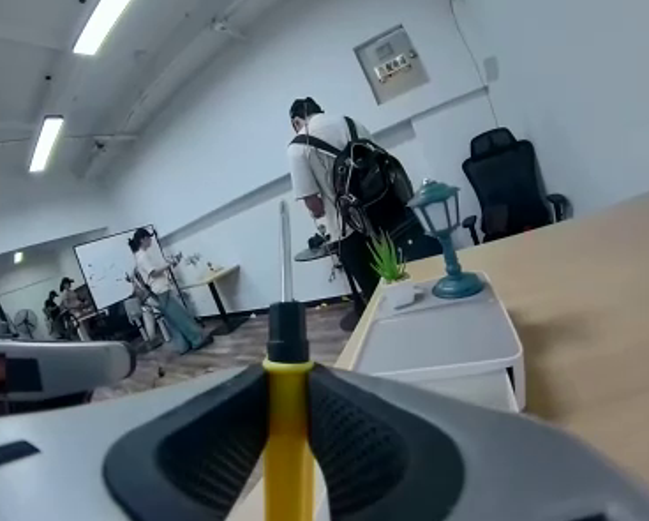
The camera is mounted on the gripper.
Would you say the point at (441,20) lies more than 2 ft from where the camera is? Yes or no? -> yes
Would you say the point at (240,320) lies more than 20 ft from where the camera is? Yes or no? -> no
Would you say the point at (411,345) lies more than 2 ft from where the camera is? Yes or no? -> no
